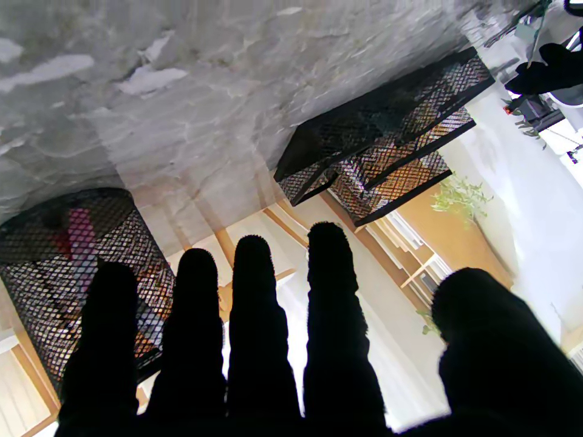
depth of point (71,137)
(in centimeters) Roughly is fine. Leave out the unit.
12
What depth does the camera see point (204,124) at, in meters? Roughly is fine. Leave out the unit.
0.17
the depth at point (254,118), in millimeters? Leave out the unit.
203
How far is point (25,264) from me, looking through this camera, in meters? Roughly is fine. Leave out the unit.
0.16
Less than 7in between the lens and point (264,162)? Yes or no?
No
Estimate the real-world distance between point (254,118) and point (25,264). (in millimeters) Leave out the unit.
148
